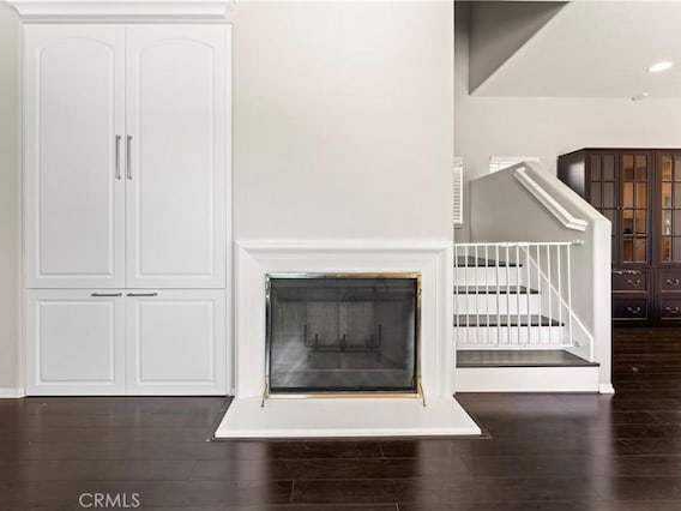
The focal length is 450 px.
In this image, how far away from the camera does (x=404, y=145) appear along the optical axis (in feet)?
9.44

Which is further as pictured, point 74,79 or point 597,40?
point 597,40

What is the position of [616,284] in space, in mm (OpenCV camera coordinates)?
(3259, 347, 5376)

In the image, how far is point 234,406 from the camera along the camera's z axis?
2.66 m

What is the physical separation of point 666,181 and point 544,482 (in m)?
4.99

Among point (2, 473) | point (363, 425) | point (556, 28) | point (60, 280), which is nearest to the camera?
point (2, 473)

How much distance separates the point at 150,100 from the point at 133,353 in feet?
5.32

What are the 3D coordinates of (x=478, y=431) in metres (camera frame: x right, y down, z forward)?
(0.72, 0.91, 2.34)

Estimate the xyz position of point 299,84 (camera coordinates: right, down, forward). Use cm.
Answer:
(-27, -109, 283)

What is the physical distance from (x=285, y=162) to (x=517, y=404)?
2.09 m

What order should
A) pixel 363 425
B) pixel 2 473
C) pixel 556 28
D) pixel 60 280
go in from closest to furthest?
pixel 2 473 < pixel 363 425 < pixel 60 280 < pixel 556 28

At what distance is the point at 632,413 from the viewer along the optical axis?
8.73 feet

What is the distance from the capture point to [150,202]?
9.20 feet

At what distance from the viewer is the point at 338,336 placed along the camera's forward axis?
283 cm

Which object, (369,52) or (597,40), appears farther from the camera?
(597,40)

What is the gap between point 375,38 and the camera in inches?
112

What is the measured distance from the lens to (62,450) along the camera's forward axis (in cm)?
209

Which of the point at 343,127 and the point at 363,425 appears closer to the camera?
the point at 363,425

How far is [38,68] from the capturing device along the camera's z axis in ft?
9.13

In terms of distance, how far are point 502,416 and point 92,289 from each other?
2.62 meters

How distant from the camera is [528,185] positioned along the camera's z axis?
171 inches

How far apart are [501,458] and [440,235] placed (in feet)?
4.45

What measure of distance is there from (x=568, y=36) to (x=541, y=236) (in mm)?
1741
